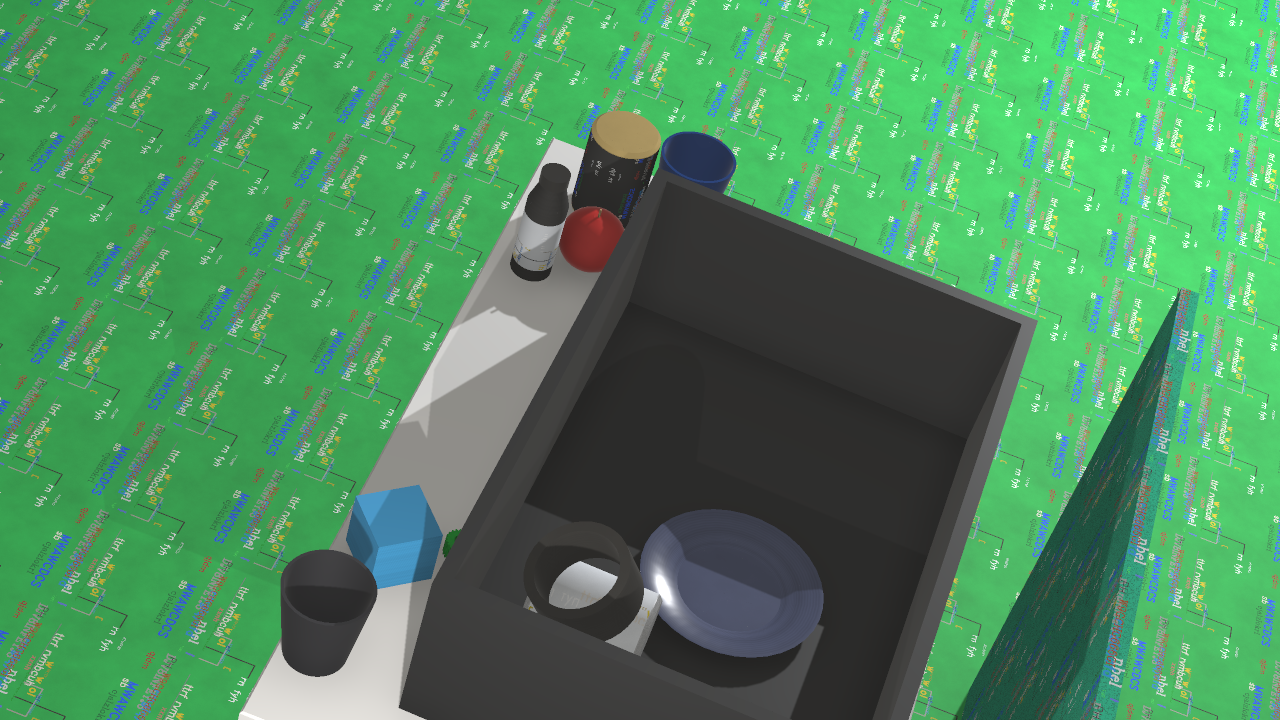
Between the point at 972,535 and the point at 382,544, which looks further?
the point at 972,535

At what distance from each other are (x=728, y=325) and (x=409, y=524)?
18.84 inches

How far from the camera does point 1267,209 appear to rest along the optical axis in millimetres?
3963

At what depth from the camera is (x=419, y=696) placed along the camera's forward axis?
2.132 m

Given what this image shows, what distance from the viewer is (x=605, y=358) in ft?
8.219

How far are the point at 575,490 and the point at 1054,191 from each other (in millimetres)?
1698

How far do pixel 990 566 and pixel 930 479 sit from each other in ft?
2.685

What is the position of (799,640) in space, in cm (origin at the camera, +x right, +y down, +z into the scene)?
(14.5, 25.6, 228.4)

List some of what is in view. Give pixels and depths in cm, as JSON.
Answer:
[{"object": "can", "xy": [617, 164], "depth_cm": 257.6}, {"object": "cup", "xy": [323, 609], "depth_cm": 217.9}]

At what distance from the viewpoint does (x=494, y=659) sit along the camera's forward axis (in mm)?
2070

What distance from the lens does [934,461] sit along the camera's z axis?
251.0 cm

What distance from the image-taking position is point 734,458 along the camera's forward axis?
2.449 m

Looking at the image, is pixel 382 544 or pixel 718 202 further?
pixel 718 202

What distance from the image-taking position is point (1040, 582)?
2844 mm

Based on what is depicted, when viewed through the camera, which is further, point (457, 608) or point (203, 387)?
point (203, 387)

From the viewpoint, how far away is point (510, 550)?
2.300 metres

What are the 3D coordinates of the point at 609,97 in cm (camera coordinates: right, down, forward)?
(-4.6, -39.6, 378.0)

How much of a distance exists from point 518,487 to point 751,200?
1505 millimetres
